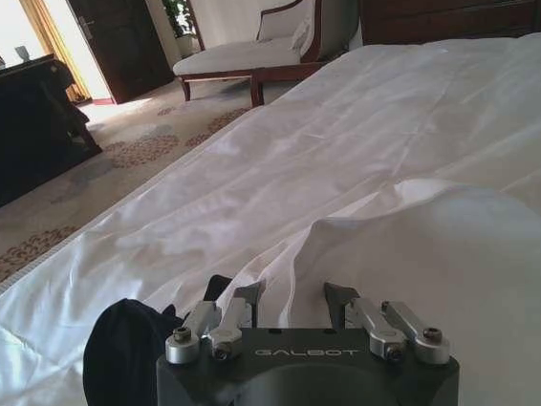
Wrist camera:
the point at [146, 348] z-depth (meters)	0.37
the shirt @ [127, 355] z-depth (meters)	0.36
the point at [487, 9] z-depth (meters)	2.39
the point at [266, 10] z-depth (meters)	3.65
the point at [136, 98] z-depth (meters)	4.71
the point at [65, 46] z-depth (meters)	4.54
estimated depth of the point at [59, 154] (meters)	3.16
